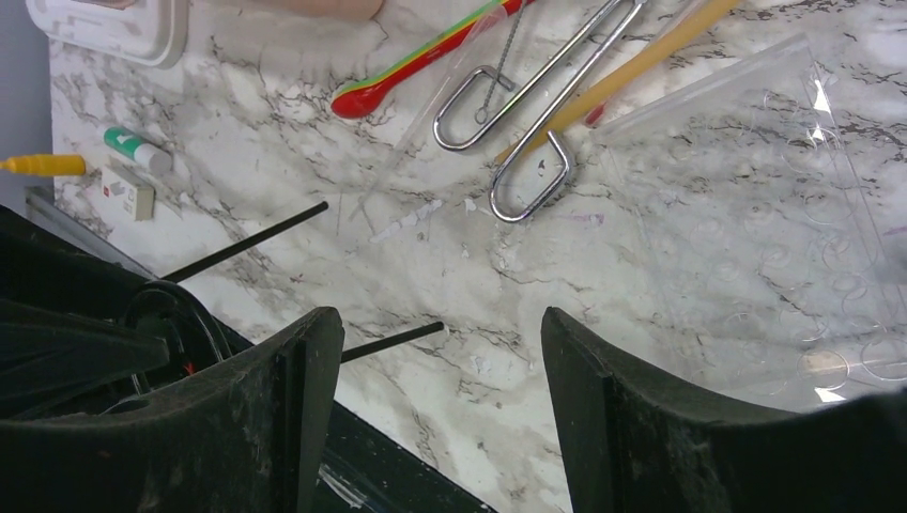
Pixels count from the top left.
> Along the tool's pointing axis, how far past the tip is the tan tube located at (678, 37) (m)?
Close to 0.104 meters.
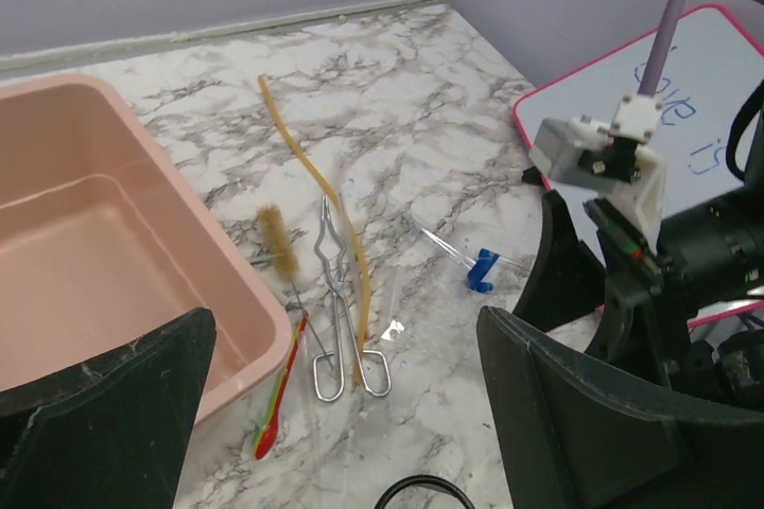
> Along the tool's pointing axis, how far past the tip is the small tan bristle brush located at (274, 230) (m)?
Close to 0.261 meters.
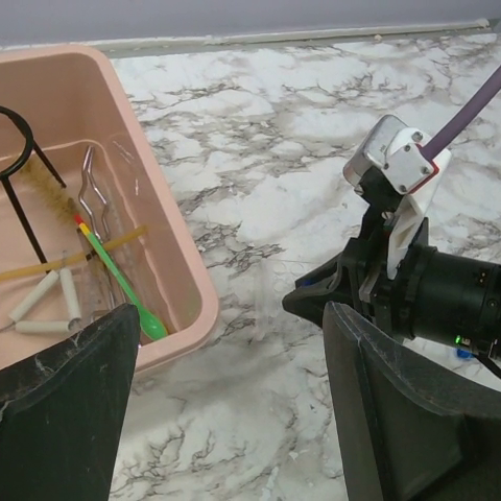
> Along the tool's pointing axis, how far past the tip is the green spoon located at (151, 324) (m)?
Close to 0.137 meters.
